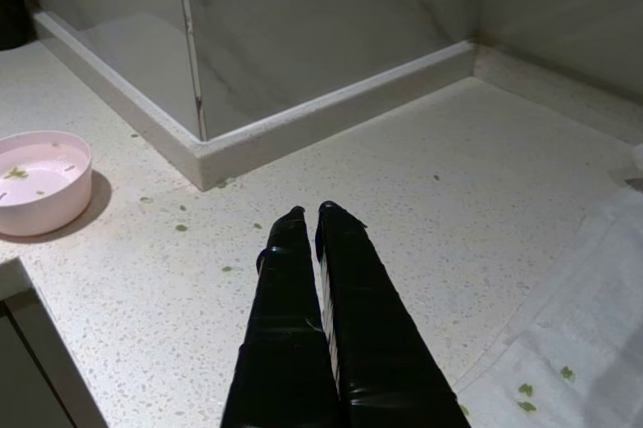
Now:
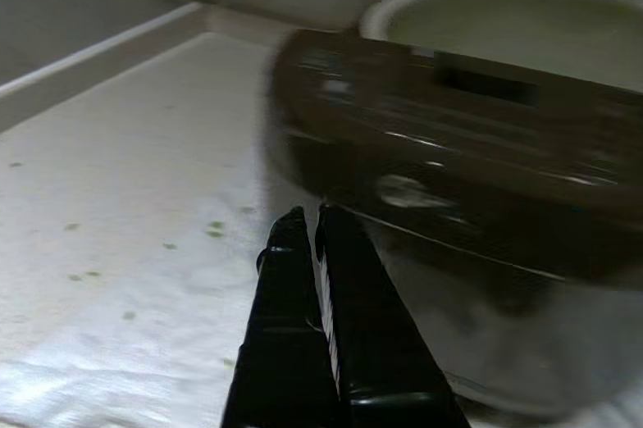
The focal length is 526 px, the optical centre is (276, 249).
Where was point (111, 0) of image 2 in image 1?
[385, 33]
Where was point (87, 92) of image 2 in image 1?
[334, 137]
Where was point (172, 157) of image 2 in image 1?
[449, 258]
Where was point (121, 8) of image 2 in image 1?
[392, 43]
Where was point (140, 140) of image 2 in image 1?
[405, 222]
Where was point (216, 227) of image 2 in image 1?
[525, 395]
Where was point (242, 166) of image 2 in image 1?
[548, 296]
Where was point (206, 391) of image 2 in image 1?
out of view
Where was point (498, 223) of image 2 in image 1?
out of view
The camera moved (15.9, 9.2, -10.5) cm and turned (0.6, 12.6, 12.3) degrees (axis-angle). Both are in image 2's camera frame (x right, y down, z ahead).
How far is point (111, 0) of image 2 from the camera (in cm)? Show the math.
In image 1: (385, 33)
Lens distortion: small
With the camera's turn undone = (385, 33) rotated by (-0.6, -12.6, -12.3) degrees = (222, 36)
Shift in x = 222 − 111 = 111 px
Pixels from centre = 222 − 276 = -54 px
Depth = (focal length × move right − pixels from centre × move ahead) / shift = (526 × 15.9 − (-54) × (-10.5)) / 111 = (8363.4 − 567) / 111 = 7796.4 / 111 = 70.2 cm
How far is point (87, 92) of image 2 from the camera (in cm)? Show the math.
In image 1: (334, 137)
Lens distortion: small
With the camera's turn undone = (334, 137) rotated by (-0.6, -12.6, -12.3) degrees = (194, 145)
Shift in x = 194 − 87 = 107 px
Pixels from centre = 194 − 276 = -82 px
Depth = (focal length × move right − pixels from centre × move ahead) / shift = (526 × 15.9 − (-82) × (-10.5)) / 107 = (8363.4 − 861) / 107 = 7502.4 / 107 = 70.1 cm
